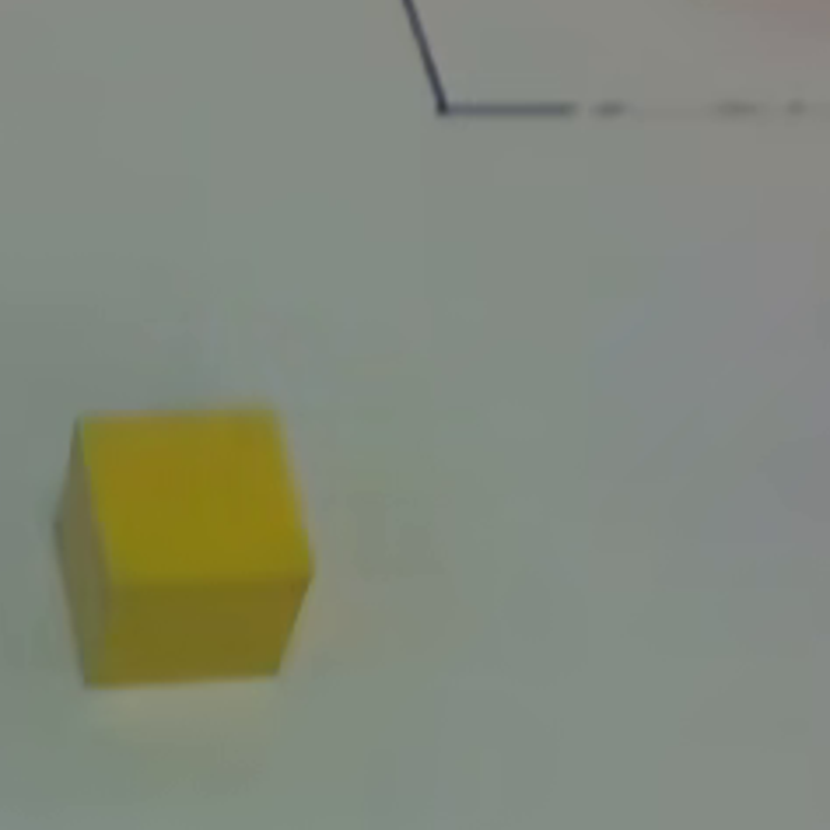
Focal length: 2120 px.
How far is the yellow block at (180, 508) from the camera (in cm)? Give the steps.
Physical size ~ 5.2 cm
Edge pixels: (175, 413), (191, 679)
Apparent size = sqrt((191 - 175)**2 + (679 - 413)**2) = 266 px
Distance from the camera = focal length * physical size / apparent size = 2120 * 5.2 / 266 = 41.4 cm
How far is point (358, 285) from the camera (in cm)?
49.1
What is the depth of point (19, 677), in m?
0.416
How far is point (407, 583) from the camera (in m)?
0.442
